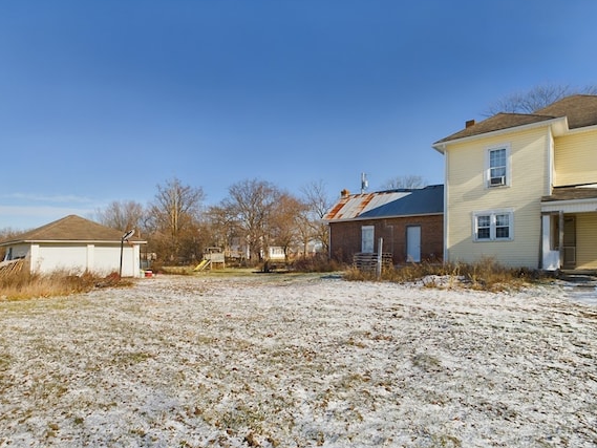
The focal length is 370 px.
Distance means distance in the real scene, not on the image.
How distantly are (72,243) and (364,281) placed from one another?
1814 centimetres

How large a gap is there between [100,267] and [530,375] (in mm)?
24106

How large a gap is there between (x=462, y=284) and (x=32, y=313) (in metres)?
12.3

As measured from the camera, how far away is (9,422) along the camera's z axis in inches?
131

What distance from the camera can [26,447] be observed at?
288 cm

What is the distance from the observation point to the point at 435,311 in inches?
314

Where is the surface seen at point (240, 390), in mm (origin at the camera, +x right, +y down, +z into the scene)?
(-611, 1761, 3920)

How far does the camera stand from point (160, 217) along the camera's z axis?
4278 centimetres

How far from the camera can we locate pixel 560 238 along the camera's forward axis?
1353 centimetres

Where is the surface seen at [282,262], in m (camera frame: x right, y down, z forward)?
(-1.50, 3.67, 34.91)

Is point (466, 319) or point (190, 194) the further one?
point (190, 194)

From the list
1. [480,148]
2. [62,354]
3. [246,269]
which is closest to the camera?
[62,354]

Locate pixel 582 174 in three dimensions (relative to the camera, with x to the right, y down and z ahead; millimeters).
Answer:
(11565, -2003, 15120)

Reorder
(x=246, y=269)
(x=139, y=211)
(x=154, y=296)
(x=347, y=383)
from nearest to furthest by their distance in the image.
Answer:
(x=347, y=383), (x=154, y=296), (x=246, y=269), (x=139, y=211)

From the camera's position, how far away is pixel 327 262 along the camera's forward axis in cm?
2286

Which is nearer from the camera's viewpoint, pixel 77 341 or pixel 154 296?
pixel 77 341

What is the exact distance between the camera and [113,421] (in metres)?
3.30

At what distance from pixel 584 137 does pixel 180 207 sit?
37526 millimetres

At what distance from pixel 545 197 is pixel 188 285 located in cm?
1484

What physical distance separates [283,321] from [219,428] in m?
4.17

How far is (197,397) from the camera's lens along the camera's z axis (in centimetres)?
378

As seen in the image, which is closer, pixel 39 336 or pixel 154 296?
pixel 39 336

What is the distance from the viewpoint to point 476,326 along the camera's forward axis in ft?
21.0
